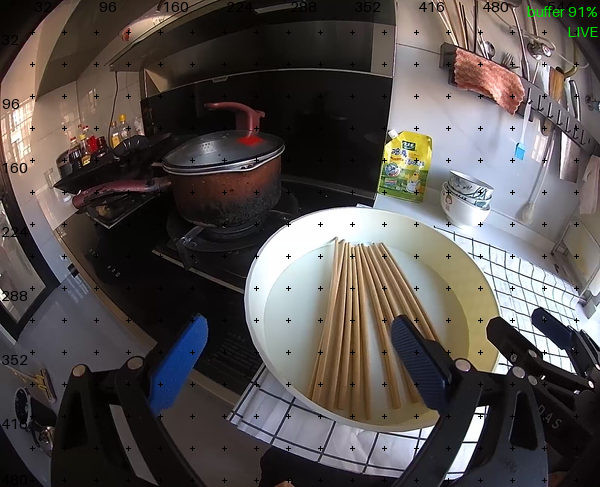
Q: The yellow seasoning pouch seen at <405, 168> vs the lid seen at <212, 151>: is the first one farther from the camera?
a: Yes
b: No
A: a
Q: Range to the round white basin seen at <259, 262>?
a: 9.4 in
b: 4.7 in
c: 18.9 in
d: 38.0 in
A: a
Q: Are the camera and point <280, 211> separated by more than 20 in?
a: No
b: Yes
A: a
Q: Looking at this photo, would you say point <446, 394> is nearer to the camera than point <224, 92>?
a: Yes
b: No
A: a
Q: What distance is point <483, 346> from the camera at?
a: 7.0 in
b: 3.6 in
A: a
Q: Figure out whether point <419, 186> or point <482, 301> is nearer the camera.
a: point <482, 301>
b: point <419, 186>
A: a
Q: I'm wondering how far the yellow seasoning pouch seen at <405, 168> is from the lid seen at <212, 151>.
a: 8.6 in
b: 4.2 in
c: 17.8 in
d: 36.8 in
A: c
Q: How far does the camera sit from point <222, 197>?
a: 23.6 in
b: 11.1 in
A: b
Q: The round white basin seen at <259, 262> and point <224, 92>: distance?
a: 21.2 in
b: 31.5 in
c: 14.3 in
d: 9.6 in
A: a
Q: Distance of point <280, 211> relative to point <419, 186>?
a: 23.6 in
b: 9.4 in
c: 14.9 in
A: c
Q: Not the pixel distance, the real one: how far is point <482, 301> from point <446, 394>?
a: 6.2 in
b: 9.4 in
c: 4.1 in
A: b
